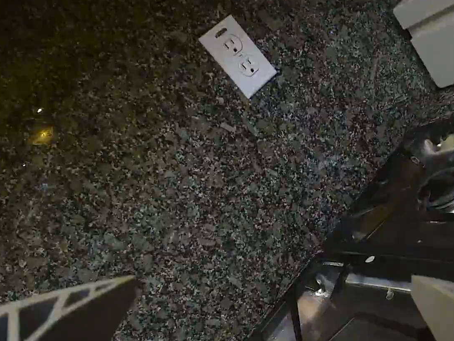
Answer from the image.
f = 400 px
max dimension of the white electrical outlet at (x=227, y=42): 11.1 centimeters
